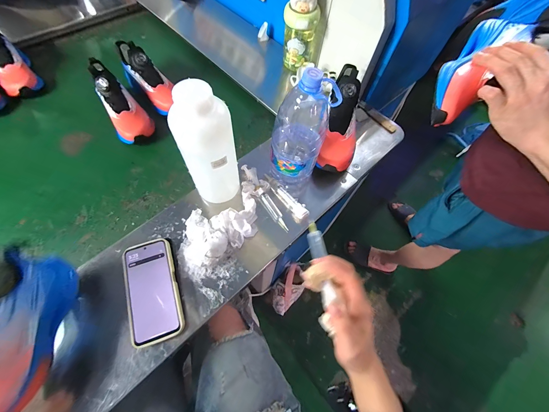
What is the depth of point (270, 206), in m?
0.513
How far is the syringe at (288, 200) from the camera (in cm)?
53.6
